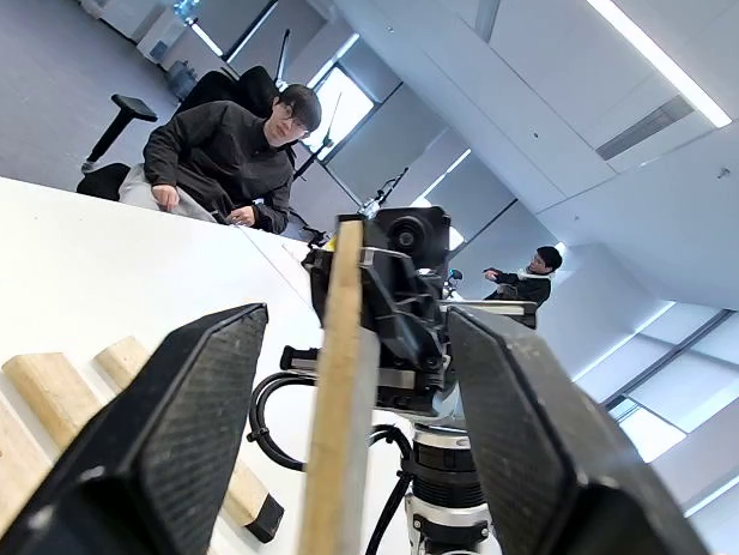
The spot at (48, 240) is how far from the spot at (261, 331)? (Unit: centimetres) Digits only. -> 45.2
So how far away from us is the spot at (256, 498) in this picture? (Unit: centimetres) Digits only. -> 34.5
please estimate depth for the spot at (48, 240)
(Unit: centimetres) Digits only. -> 40.2
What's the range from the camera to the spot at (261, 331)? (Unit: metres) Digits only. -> 0.096
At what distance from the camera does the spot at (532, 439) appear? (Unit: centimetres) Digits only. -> 5.6
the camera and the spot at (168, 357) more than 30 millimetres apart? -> Yes
